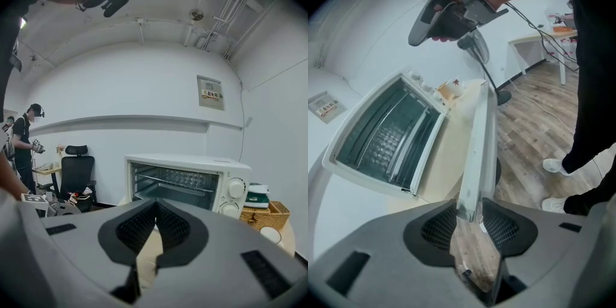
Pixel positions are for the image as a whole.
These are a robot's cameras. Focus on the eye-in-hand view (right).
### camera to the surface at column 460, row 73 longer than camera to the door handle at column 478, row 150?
yep

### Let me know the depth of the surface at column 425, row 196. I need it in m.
about 0.236 meters

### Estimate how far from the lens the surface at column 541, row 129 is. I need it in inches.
about 30.3 inches

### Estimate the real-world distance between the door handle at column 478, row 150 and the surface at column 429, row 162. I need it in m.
about 0.220 meters

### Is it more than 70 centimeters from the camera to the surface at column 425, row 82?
nope

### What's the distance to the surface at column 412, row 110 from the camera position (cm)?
about 36.9 centimeters

